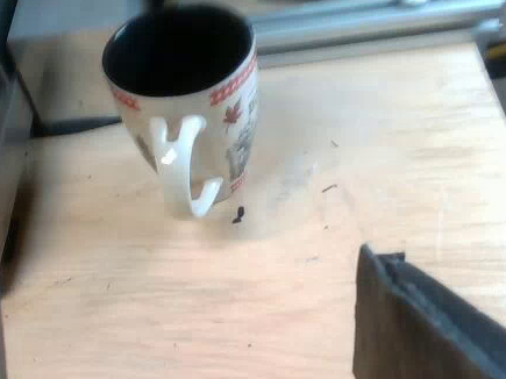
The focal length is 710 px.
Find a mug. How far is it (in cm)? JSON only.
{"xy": [190, 106], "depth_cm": 35.4}
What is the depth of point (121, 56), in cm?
38.9
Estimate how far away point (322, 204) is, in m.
0.41
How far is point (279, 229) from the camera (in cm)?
40.7
